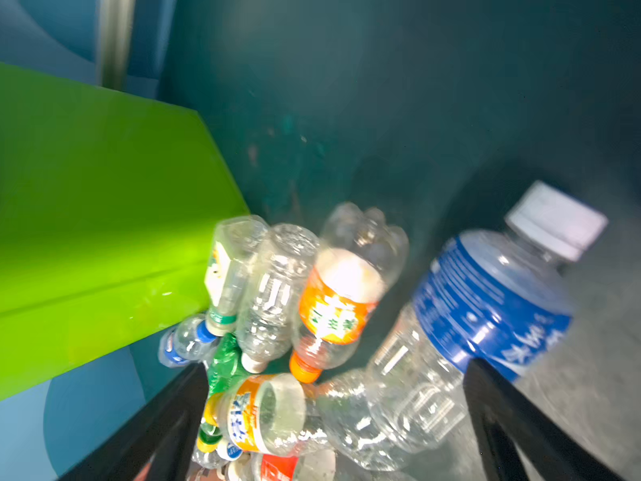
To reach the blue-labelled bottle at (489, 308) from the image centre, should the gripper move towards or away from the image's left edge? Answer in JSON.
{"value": "away from"}
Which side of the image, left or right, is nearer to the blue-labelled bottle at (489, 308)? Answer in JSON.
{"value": "right"}
